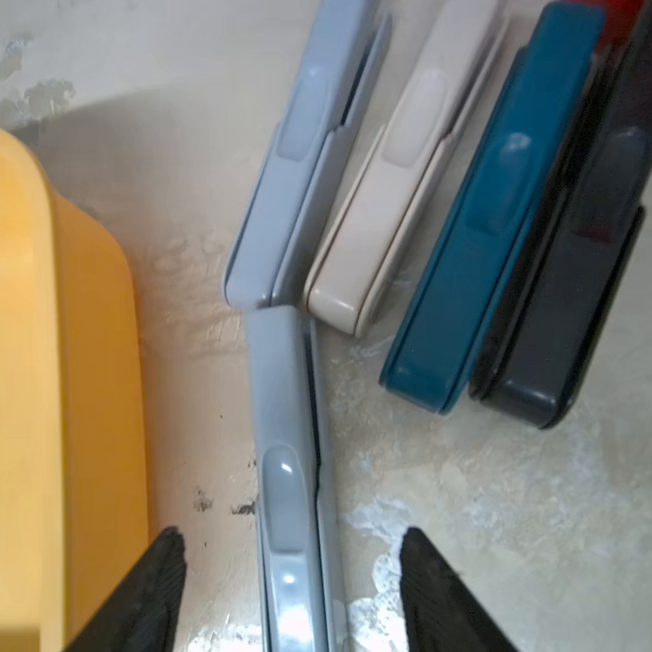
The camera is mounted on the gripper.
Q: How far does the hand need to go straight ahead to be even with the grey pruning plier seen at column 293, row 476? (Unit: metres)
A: 0.040 m
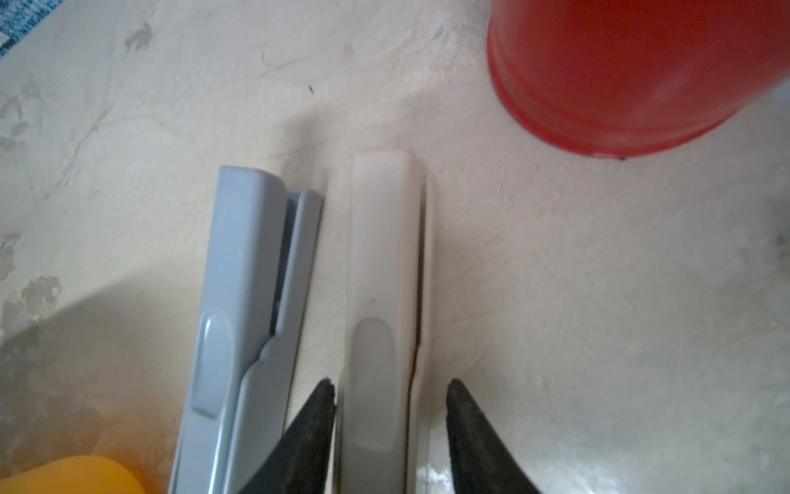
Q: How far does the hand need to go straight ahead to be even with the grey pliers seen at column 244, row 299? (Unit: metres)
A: 0.015 m
